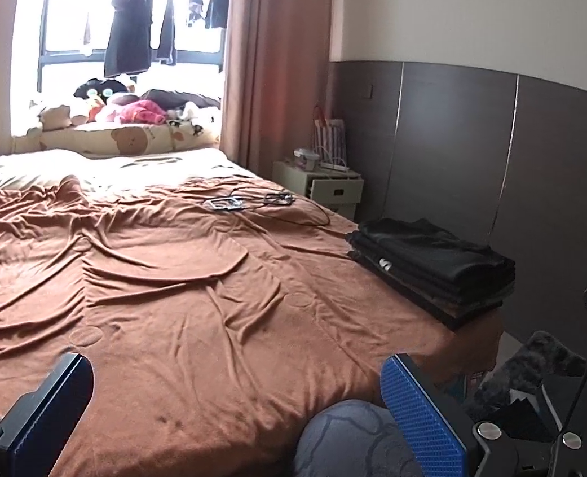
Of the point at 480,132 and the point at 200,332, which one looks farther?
the point at 480,132

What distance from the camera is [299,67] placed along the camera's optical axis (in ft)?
6.486

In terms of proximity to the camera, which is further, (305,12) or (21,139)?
(305,12)

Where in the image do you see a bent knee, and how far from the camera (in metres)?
(367, 460), 0.285 metres

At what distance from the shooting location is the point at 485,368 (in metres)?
0.703

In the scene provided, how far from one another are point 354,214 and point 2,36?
228.2 centimetres

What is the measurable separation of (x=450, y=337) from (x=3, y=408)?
72.0 centimetres

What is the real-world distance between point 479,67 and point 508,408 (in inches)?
56.29

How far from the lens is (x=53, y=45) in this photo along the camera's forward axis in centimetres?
180.9

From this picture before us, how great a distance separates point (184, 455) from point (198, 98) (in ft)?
6.793

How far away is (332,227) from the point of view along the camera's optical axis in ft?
3.393

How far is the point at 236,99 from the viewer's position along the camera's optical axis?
5.921 feet

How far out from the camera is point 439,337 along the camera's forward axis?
23.11 inches

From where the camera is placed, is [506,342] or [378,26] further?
[378,26]

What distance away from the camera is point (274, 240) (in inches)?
35.64

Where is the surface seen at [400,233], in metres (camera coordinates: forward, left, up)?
(0.815, -0.260, 0.012)

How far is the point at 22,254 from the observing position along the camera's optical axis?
25.00 inches

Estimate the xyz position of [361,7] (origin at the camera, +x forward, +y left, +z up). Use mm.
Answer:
(1863, -501, 1476)
